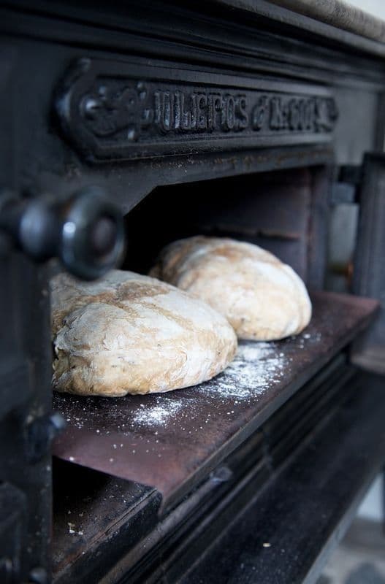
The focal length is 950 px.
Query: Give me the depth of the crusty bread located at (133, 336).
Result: about 96.5 centimetres
